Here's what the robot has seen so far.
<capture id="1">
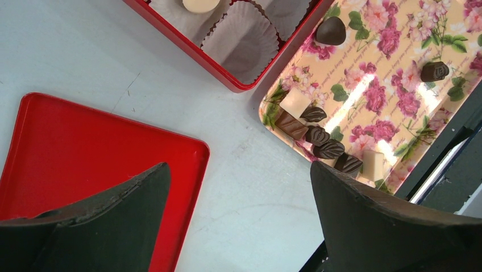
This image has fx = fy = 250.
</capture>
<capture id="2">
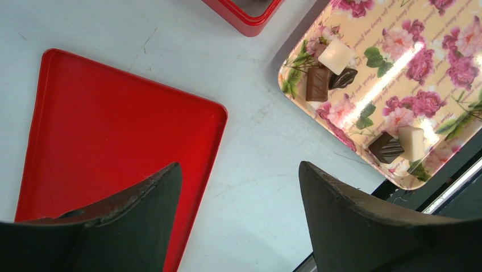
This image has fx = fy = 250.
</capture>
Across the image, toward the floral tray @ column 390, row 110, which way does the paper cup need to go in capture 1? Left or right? right
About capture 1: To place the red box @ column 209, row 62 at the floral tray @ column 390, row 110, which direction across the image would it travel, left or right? right
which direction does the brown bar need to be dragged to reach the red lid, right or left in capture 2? left
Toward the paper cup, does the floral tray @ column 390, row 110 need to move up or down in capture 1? up
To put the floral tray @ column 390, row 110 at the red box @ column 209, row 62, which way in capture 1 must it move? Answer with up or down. up
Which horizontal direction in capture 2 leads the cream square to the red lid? left
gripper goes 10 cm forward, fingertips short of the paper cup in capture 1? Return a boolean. true
